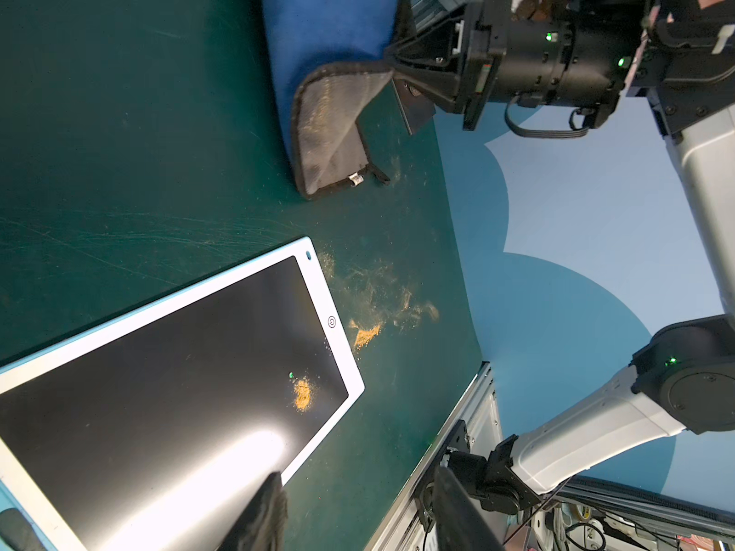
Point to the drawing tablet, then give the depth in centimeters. (163, 382), 21.2 cm
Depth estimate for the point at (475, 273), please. 69.1 cm
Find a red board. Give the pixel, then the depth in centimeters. red board not visible
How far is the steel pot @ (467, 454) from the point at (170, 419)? no steel pot in view
